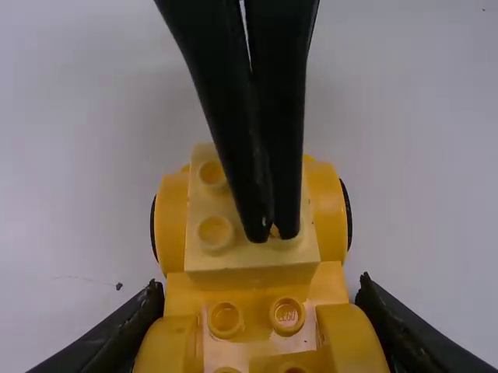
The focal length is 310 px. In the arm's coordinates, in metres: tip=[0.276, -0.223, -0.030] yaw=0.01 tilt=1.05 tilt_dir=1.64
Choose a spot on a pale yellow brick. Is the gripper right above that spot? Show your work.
Pale yellow brick: at (211, 257)
Where the gripper would land: (257, 299)
Error right in the picture ≈ -0.008 m
Error up in the picture ≈ 0.003 m
Picture right, in the arm's axes = (cos(yaw), sin(yaw)) = (cos(0.01), sin(0.01)) = (1.000, 0.010)
Picture up, in the arm's axes = (-sin(yaw), cos(yaw)) = (-0.010, 1.000)
Move = error right × picture right + error up × picture up = -0.008 × (1.000, 0.010) + 0.003 × (-0.010, 1.000) = (-0.008, 0.003) m
Target = tip + move = (0.276, -0.223) + (-0.008, 0.003) = (0.268, -0.220) m
Length of the move = √((-0.008)² + 0.003²) = 0.009 m
Lined up (within 0.02 m)? 0.009 < 0.02, so yes
